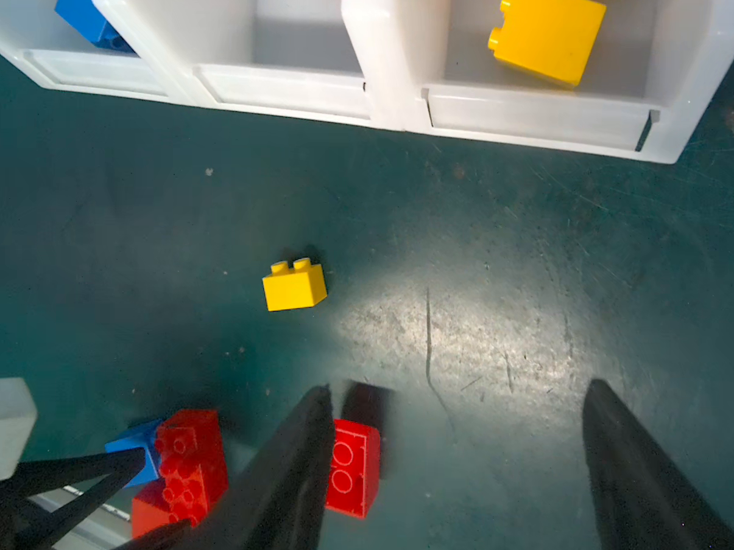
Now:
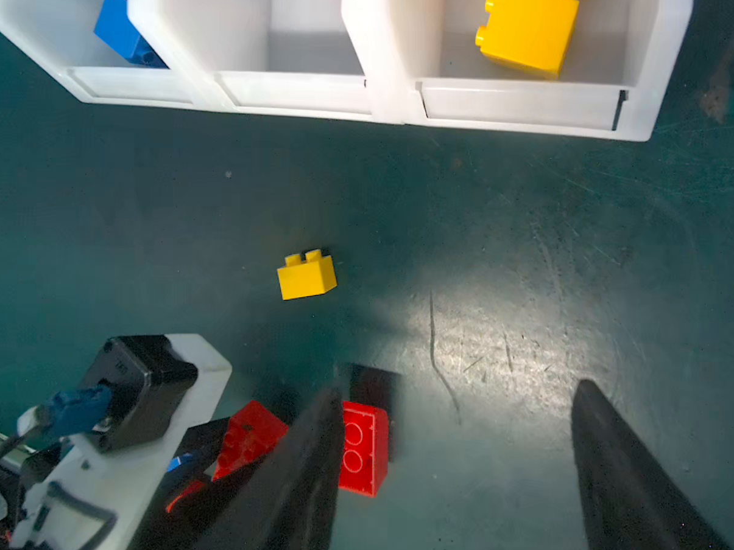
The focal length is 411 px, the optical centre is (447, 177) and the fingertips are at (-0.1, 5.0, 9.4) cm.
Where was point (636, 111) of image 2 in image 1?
[667, 133]
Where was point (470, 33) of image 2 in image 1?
[481, 34]
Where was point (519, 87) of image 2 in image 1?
[537, 100]
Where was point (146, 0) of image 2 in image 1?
out of view
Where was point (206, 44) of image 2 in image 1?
[183, 34]
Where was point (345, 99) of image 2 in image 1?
[341, 101]
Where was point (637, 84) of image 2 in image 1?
[671, 105]
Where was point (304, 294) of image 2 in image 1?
[291, 306]
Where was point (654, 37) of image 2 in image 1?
[699, 57]
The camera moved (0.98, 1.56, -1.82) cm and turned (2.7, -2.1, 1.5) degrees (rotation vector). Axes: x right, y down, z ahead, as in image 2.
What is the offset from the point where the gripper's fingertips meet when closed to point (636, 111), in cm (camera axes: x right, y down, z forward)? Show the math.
Same point in image 1: (667, 133)
Lens distortion: small
Corrected for the turn = (667, 133) rotated by (-2.7, 2.1, -1.5) degrees = (685, 146)
Disparity in x = 685 - 636 = 49 px
Pixels from centre = 685 - 447 = 238 px
Depth = (focal length * move right - pixels from centre * move ahead) / disparity = (411 * 0.98 - 238 * (-1.82)) / 49 = (402.78 - (-433.16)) / 49 = 835.94 / 49 = 17.1 cm
Right of the camera: about 7.9 cm
Down from the camera: about -2.6 cm
From the fingertips = (right, down, depth) - fingertips = (7.9, -2.6, 17.1) - (-0.1, 5.0, 9.4) = (8.0, -7.6, 7.7) cm
If I closed now, would that point be between the fingertips? no
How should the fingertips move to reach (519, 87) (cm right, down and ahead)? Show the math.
Same point in image 1: (537, 100)
Lens distortion: small
Corrected for the turn = (537, 100) rotated by (-2.7, 2.1, -1.5) degrees = (550, 117)
Disparity in x = 550 - 519 = 31 px
Pixels from centre = 550 - 447 = 103 px
Depth = (focal length * move right - pixels from centre * move ahead) / disparity = (411 * 0.98 - 103 * (-1.82)) / 31 = (402.78 - (-187.46)) / 31 = 590.24 / 31 = 19.0 cm
Right of the camera: about 3.3 cm
Down from the camera: about -3.9 cm
From the fingertips = (right, down, depth) - fingertips = (3.3, -3.9, 19.0) - (-0.1, 5.0, 9.4) = (3.4, -8.9, 9.6) cm
If I closed now, would that point be between the fingertips? no
